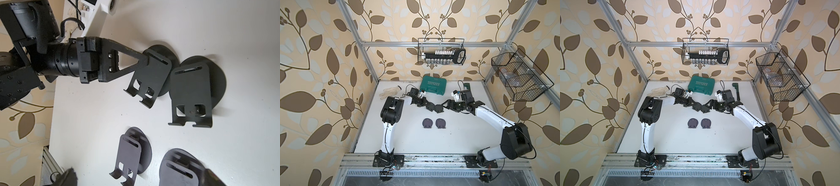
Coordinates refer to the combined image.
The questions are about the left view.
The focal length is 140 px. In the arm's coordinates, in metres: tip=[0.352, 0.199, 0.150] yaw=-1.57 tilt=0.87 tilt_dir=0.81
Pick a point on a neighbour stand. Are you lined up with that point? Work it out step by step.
Neighbour stand: at (193, 92)
Spot straight below the gripper: (206, 143)
Offset right in the image ≈ -0.009 m
Offset up in the image ≈ 0.069 m
Image right, in the arm's axes = (cos(yaw), sin(yaw)) = (cos(-1.57), sin(-1.57)) = (0.001, -1.000)
Image up, in the arm's axes = (-sin(yaw), cos(yaw)) = (1.000, 0.001)
Move = offset right * image right + offset up * image up = -0.009 * (0.001, -1.000) + 0.069 * (1.000, 0.001) = (0.069, 0.009) m
Target = tip + move = (0.352, 0.199) + (0.069, 0.009) = (0.421, 0.208) m
Length of the move = sqrt(0.069^2 + 0.009^2) = 0.070 m
Lined up (within 0.02 m)? 0.070 >= 0.02, so no
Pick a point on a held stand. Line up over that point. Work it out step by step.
Held stand: at (154, 73)
Spot straight below the gripper: (206, 143)
Offset right in the image ≈ -0.077 m
Offset up in the image ≈ 0.105 m
Image right, in the arm's axes = (cos(yaw), sin(yaw)) = (cos(-1.57), sin(-1.57)) = (0.001, -1.000)
Image up, in the arm's axes = (-sin(yaw), cos(yaw)) = (1.000, 0.001)
Move = offset right * image right + offset up * image up = -0.077 * (0.001, -1.000) + 0.105 * (1.000, 0.001) = (0.105, 0.077) m
Target = tip + move = (0.352, 0.199) + (0.105, 0.077) = (0.457, 0.276) m
Length of the move = sqrt(0.105^2 + 0.077^2) = 0.130 m
Lined up to begin with (within 0.02 m)? 0.130 >= 0.02, so no
